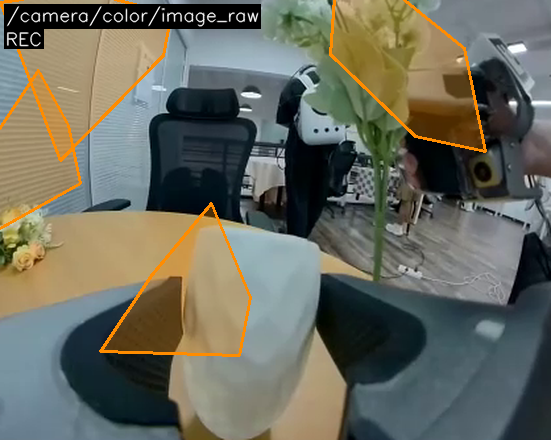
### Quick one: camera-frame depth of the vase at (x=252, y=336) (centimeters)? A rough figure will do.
around 8 cm

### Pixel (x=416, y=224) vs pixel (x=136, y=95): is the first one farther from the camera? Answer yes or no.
yes

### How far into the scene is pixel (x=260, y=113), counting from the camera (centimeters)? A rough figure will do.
around 391 cm

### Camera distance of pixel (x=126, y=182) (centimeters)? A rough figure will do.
around 128 cm

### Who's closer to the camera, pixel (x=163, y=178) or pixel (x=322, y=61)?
pixel (x=322, y=61)

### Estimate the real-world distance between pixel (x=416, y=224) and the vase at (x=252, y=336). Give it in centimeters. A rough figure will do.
around 383 cm

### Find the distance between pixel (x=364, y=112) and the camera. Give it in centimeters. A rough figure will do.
around 11 cm

